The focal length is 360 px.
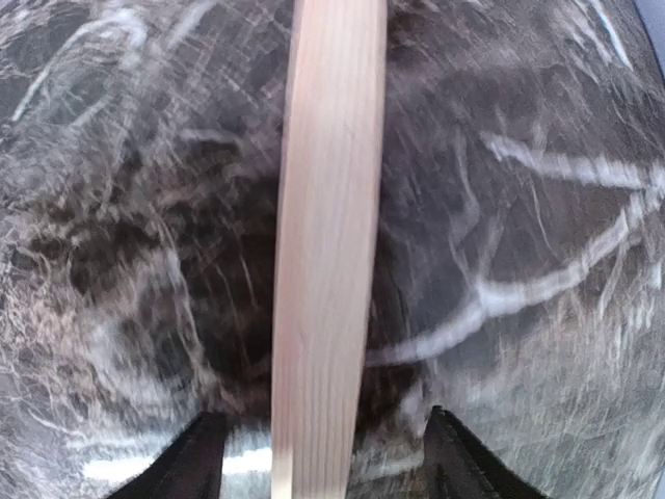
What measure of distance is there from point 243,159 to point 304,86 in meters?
0.03

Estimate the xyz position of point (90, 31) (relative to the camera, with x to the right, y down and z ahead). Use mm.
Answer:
(-76, -71, 84)

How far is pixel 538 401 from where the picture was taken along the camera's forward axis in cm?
10.2

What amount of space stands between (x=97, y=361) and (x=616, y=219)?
18.4 centimetres

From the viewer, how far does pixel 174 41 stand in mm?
87

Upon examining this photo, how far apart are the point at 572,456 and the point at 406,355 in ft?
0.32

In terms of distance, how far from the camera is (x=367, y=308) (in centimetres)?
8.9

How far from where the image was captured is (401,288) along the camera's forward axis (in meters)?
0.10

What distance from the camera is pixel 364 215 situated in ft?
0.28

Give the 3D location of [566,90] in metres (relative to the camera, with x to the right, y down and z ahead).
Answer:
(0.084, -0.055, 0.095)

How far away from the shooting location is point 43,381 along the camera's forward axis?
9.1cm

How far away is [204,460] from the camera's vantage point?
7.8 centimetres

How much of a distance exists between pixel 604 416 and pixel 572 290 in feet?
0.22

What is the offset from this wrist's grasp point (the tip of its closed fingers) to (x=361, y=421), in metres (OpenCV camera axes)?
(0.011, -0.001, 0.005)

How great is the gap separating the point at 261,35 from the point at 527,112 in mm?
85

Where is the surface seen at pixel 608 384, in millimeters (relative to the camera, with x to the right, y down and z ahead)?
(115, 54, 104)

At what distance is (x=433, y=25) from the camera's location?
3.58 inches

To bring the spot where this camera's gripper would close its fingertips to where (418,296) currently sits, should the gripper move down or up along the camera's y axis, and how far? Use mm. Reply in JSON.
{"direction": "up", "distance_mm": 39}

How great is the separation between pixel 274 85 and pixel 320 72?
0.02 m

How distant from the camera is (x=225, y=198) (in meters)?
0.09

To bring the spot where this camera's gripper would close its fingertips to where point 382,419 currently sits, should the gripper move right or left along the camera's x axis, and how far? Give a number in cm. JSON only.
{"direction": "right", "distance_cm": 1.8}

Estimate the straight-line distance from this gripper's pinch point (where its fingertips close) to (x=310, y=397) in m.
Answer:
0.02
